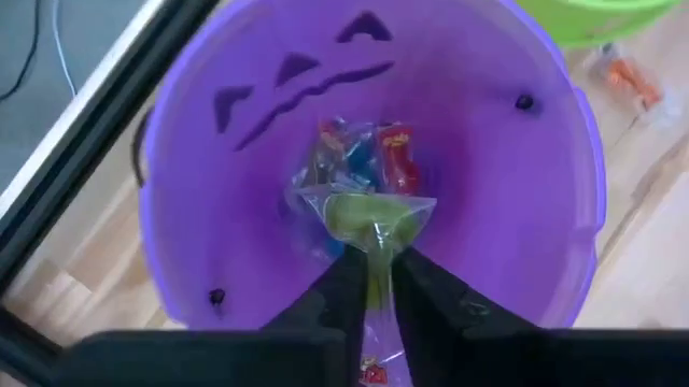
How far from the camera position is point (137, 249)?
0.256 metres

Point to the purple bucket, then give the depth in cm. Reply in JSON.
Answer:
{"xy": [366, 151], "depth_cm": 24.5}

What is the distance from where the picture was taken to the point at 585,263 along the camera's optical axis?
0.427 ft

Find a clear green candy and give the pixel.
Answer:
[370, 219]

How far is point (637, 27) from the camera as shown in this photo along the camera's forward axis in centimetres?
16.7

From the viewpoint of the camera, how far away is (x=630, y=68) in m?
0.265

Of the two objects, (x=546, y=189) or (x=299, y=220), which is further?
(x=299, y=220)

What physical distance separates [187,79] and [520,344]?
0.441 ft

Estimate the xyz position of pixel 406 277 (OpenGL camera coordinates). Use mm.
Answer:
(14, -20, -85)

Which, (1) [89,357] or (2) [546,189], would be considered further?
(2) [546,189]

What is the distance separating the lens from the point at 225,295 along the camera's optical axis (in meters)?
0.160

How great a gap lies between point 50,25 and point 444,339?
1.455 m

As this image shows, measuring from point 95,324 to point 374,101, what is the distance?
0.261m

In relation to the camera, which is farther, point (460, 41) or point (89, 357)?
point (460, 41)

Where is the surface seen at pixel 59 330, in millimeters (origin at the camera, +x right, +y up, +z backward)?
(-214, -99, -256)

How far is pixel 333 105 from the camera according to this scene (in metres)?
0.239

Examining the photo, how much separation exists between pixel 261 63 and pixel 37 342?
0.266 m

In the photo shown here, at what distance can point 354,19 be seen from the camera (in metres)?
0.158

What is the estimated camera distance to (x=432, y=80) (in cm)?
19.3
